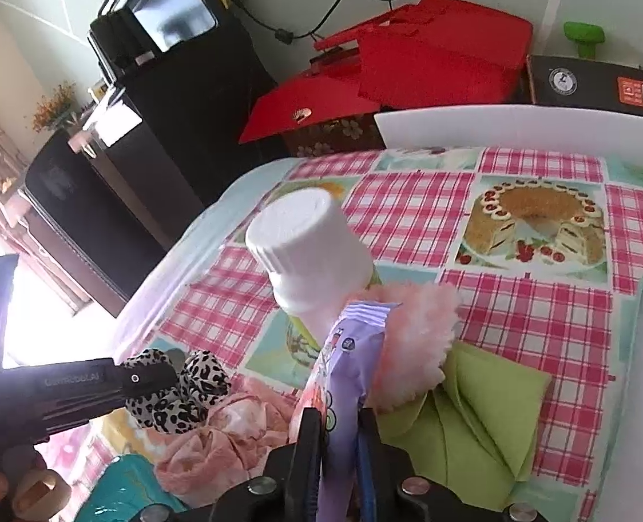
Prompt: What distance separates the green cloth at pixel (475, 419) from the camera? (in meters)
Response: roughly 0.132 meters

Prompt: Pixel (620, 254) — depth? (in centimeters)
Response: roughly 17.8 centimeters

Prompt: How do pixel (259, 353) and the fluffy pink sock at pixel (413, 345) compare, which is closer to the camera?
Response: the fluffy pink sock at pixel (413, 345)

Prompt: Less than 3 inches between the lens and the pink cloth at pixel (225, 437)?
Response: nope

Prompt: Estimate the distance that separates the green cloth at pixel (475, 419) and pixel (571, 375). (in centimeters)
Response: roughly 6.6 centimeters

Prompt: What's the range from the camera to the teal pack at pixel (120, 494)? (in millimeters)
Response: roughly 108 millimeters

